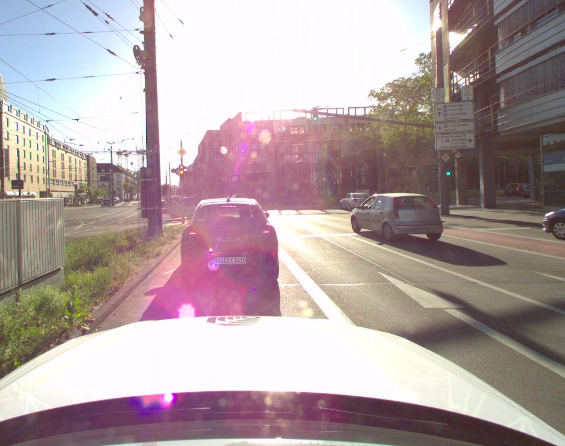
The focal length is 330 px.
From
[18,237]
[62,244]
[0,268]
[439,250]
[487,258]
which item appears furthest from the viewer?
[439,250]

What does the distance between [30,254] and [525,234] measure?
14.0 m

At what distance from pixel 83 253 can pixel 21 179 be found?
78.4 m

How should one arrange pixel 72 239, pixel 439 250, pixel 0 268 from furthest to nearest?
pixel 72 239
pixel 439 250
pixel 0 268

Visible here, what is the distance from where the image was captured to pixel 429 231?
10201 mm

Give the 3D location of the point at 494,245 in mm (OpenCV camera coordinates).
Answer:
(5604, 532, 10154)

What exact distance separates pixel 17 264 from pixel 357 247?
26.0 ft

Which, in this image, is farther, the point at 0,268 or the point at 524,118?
the point at 524,118

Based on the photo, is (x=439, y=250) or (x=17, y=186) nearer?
(x=439, y=250)

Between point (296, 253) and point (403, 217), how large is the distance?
3665mm

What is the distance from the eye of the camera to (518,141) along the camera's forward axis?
81.5 feet

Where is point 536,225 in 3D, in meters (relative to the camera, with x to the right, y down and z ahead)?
(10.07, 0.00, 15.40)

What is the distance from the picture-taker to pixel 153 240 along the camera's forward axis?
334 inches

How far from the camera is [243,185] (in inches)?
2909

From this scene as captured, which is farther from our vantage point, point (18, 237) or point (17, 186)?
point (17, 186)

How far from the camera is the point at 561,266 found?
7593 mm

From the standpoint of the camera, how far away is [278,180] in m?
74.9

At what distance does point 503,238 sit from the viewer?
1152cm

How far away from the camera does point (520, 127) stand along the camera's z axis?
19102 millimetres

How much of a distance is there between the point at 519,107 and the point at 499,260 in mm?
14872

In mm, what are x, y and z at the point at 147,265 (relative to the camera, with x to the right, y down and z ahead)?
(-2769, 853, 6429)

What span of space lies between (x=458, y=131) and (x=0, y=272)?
23621 millimetres

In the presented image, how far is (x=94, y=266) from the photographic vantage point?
6.44 m
